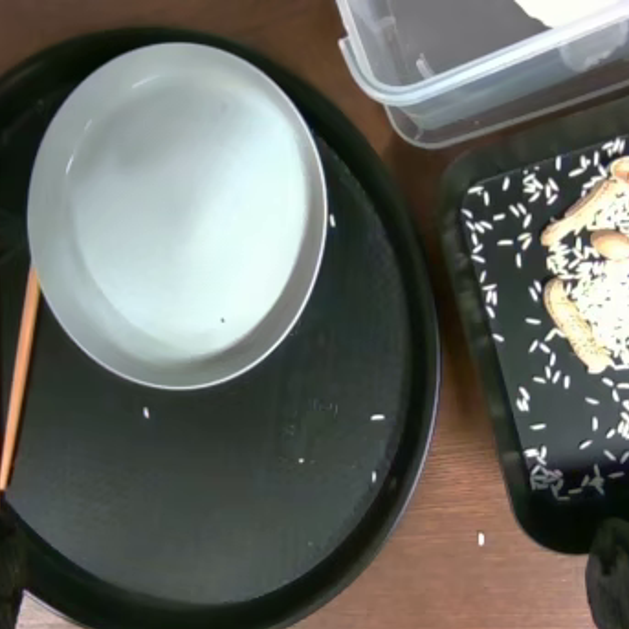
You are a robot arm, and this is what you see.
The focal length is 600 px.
Relative to the gripper, the round tray located at <204, 503> is on the left.
In the left-right direction, the plate located at <180, 208> is displaced from the claw by 2.9 inches to the left.
Depth-wise, along the approach, the round tray located at <204, 503> lies in front of the fingers by 8.3 inches.
